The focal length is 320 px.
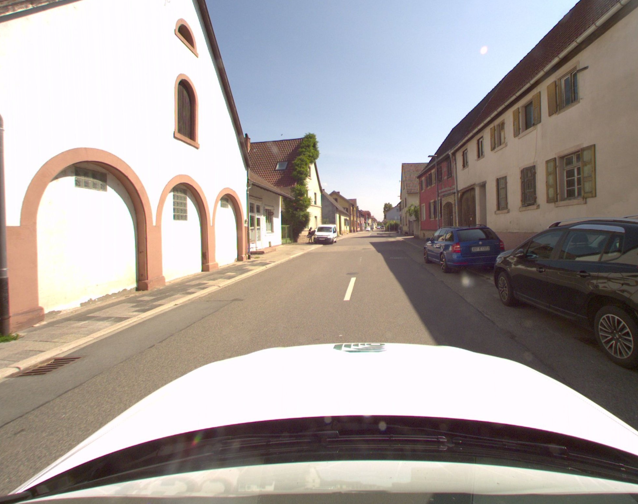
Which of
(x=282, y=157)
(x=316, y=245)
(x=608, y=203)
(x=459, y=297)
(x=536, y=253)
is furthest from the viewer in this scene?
(x=282, y=157)

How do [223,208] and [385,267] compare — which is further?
[223,208]

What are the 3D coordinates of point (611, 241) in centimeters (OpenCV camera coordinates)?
(333, -10, 325)

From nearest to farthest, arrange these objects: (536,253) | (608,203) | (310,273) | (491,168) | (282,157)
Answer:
1. (536,253)
2. (608,203)
3. (310,273)
4. (491,168)
5. (282,157)

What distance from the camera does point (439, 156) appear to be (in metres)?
24.0

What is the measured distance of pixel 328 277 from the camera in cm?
952

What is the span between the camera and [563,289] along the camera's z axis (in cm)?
388

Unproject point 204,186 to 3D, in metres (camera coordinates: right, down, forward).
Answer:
(-4.02, -2.31, 11.64)

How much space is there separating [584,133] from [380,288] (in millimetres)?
7031

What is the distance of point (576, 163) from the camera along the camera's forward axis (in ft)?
27.1

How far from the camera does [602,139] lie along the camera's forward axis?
706cm

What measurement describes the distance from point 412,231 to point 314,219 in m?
13.5

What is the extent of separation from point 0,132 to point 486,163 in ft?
52.2

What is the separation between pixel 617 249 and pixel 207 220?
11482mm

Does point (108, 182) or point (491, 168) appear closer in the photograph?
point (108, 182)

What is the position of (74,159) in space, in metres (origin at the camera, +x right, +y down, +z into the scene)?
(-4.62, -1.78, 6.51)

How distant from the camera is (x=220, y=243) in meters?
13.6

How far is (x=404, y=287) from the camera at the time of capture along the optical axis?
7.48 meters

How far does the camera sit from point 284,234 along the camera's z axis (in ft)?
100

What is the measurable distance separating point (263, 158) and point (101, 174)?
88.7 ft

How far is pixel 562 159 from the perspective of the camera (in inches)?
346

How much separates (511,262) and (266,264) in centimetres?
1000

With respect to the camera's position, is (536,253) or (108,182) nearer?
(536,253)
